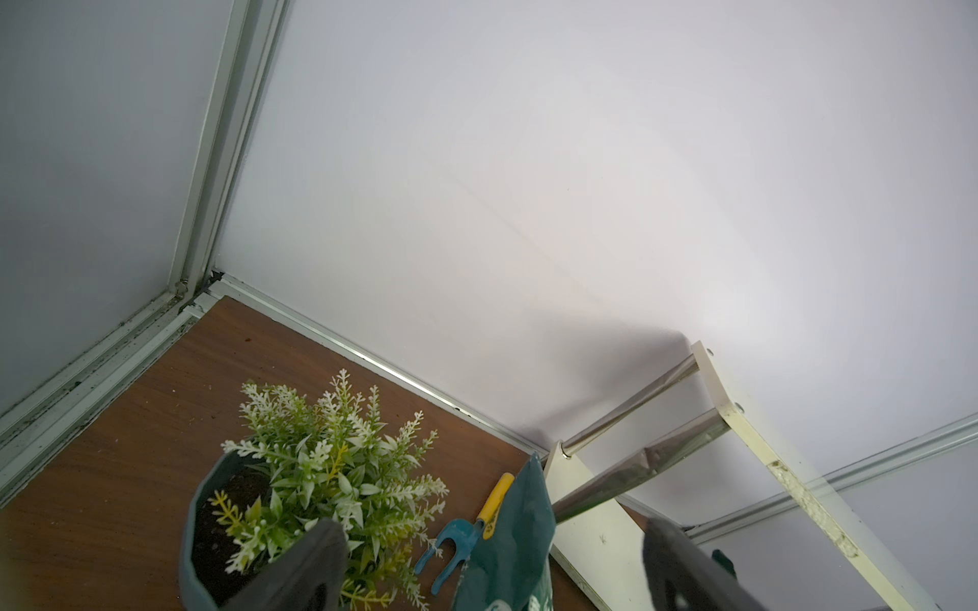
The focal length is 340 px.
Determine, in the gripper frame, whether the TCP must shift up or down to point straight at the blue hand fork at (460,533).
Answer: Down
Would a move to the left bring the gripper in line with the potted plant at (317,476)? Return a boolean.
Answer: True
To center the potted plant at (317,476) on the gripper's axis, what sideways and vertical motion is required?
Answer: Left 10.3 cm, down 8.2 cm
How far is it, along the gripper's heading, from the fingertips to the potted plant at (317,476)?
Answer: 8.3 cm
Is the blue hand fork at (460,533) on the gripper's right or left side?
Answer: Left
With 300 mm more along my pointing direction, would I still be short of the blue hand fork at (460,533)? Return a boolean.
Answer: False
